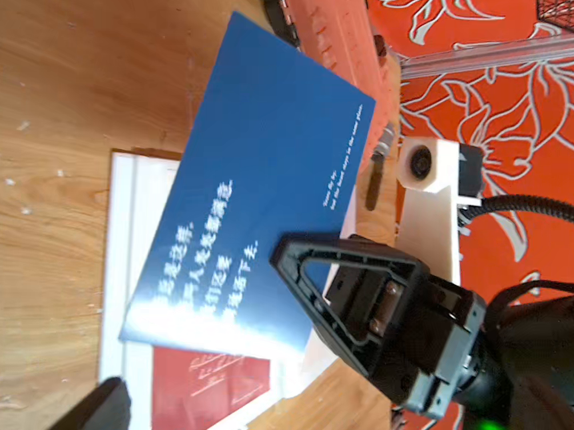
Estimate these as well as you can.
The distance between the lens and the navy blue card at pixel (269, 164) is 20 cm.
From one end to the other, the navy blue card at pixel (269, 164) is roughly 15 cm.
